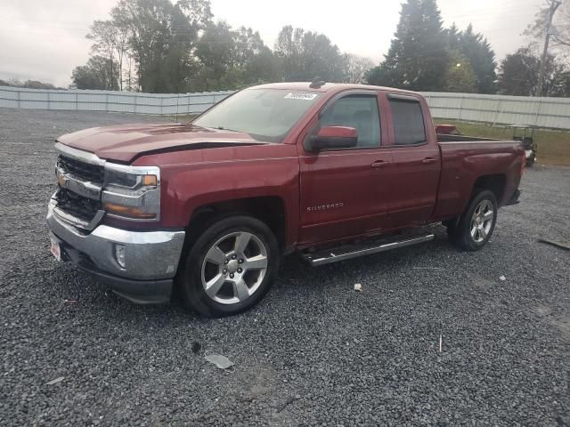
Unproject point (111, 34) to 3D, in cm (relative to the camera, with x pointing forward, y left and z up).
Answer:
(6494, 2541, 2632)

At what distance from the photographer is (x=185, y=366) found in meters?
2.92

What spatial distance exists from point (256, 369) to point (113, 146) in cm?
188

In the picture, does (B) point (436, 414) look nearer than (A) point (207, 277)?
Yes

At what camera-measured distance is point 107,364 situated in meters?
2.85

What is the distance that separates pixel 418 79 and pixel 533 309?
50.0m

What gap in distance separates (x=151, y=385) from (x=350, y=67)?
7186cm

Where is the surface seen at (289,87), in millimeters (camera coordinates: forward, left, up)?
(4602, -42, 1310)

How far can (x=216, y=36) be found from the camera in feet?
204

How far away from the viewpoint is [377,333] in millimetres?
3553

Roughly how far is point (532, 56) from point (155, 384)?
6191 centimetres

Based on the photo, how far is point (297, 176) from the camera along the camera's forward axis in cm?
374

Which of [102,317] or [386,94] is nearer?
[102,317]

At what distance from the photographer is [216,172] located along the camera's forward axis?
3.27m

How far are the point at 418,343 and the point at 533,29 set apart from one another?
132 ft

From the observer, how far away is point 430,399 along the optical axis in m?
2.80

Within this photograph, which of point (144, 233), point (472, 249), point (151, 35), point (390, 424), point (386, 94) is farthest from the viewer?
point (151, 35)

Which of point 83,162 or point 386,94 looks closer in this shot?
point 83,162

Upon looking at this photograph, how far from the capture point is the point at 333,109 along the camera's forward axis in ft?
13.8

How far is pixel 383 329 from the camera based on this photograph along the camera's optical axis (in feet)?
11.9

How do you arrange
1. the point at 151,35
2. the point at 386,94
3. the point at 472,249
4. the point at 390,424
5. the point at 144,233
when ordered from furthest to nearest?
the point at 151,35
the point at 472,249
the point at 386,94
the point at 144,233
the point at 390,424

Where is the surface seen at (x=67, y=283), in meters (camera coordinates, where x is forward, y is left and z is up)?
(3.85, 1.89, -0.61)

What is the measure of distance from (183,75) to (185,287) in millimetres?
62583
